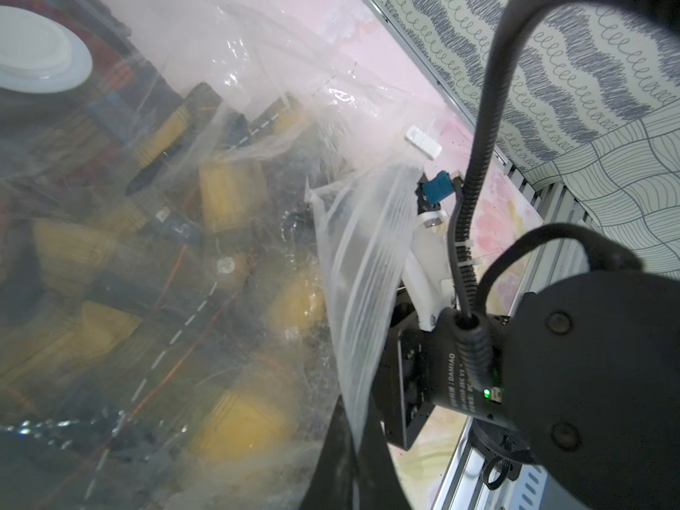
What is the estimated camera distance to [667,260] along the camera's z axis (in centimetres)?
43.8

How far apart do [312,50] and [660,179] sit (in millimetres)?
494

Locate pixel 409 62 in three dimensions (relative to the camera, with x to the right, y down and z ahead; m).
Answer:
(0.093, -0.242, 0.373)

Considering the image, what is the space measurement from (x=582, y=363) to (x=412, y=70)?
15.75 inches

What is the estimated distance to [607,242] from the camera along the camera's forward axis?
0.079 m

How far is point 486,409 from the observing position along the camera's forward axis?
13.7cm

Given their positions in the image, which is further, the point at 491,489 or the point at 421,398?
the point at 491,489

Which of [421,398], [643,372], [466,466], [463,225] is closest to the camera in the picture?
[643,372]

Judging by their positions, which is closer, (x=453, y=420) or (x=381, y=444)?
(x=381, y=444)

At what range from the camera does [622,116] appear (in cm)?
34.8

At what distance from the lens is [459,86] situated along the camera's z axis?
449 millimetres

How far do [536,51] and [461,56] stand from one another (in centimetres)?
10.1

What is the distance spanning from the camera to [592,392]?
66 millimetres

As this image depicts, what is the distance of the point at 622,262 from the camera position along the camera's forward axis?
0.245 ft

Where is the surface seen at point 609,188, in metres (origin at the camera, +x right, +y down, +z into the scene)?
(0.418, -0.097, 0.417)

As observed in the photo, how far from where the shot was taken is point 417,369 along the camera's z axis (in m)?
0.160

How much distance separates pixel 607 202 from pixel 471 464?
430 millimetres
